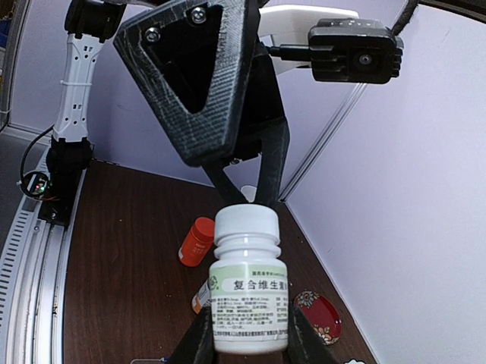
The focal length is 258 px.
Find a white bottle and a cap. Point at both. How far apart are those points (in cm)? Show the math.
White bottle: pixel (247, 296), depth ≈ 7.4 cm
Cap: pixel (244, 223), depth ≈ 8.9 cm
Offset in the image plane ≈ 2.1 cm
Depth offset = 8.9 − 7.4 = 1.5 cm
Straight-line distance = √(offset in the image plane² + depth offset²) = √(2.1² + 1.5²) = 2.6 cm
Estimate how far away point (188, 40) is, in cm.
9.4
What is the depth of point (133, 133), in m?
0.669
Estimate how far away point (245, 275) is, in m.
0.078
